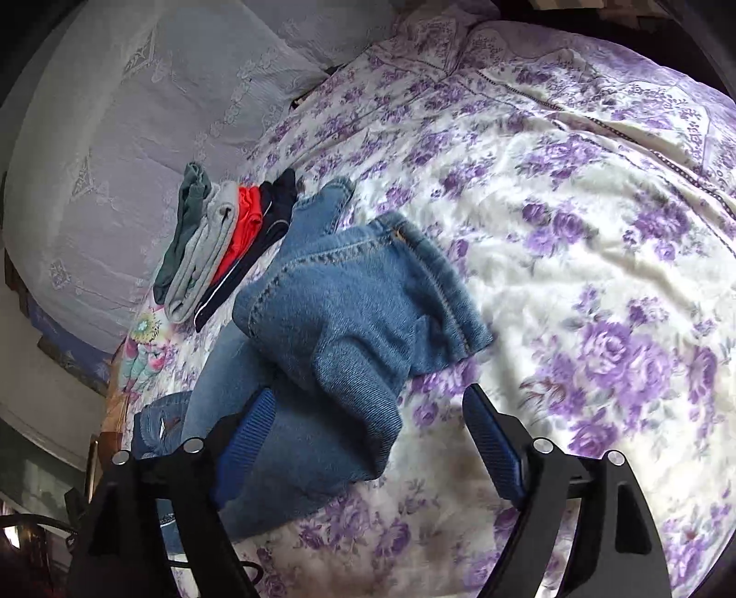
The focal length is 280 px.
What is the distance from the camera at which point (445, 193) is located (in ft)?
0.700

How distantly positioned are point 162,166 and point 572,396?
0.946 meters

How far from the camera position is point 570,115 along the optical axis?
15.6cm

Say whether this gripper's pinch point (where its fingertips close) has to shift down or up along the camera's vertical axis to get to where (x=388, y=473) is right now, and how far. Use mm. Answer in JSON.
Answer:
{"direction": "down", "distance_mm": 46}

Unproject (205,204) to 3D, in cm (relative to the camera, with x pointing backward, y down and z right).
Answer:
(-37.4, -17.5, -26.2)

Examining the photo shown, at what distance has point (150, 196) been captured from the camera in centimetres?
61.4

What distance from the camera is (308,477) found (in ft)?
0.435

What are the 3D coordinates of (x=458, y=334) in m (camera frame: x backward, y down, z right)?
(-0.141, 0.010, 0.045)

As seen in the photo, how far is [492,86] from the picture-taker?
0.883 feet

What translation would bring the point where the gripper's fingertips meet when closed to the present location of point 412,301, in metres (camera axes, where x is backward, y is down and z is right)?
(-0.030, -0.044, 0.023)

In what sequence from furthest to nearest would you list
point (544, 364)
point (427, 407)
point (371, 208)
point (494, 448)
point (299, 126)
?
1. point (299, 126)
2. point (371, 208)
3. point (427, 407)
4. point (544, 364)
5. point (494, 448)

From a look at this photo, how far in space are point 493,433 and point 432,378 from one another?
0.065 m

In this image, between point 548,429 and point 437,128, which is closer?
point 548,429

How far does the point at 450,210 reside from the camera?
0.655ft

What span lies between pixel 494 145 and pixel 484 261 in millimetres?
137

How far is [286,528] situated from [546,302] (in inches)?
8.17

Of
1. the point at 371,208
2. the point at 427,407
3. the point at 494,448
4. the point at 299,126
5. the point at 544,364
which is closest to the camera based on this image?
the point at 494,448

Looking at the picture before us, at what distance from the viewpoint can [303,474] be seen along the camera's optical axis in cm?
13.3

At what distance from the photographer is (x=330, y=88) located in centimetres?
46.7

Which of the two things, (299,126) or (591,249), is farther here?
(299,126)

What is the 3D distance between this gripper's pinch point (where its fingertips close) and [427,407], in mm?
32

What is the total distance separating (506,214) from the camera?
0.162 metres

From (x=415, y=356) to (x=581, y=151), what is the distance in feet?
0.632

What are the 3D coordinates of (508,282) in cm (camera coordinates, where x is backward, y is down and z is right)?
(-14.0, -1.7, 7.4)

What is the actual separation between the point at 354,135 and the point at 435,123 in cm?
19.6

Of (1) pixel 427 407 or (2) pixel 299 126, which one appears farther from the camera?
(2) pixel 299 126

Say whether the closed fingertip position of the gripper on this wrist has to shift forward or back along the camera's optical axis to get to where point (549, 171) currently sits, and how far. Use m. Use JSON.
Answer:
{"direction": "forward", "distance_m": 0.022}
